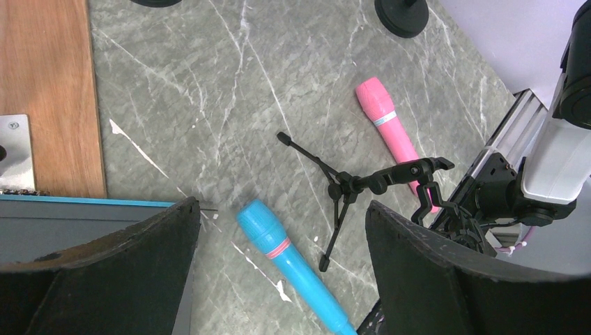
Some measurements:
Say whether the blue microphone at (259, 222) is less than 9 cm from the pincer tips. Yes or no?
no

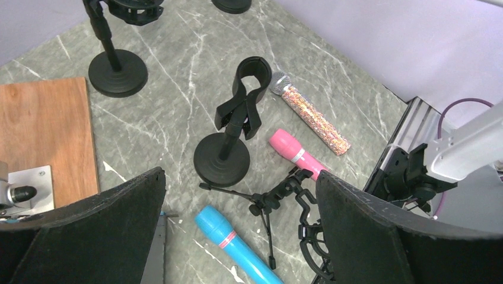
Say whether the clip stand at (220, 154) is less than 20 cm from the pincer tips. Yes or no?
no

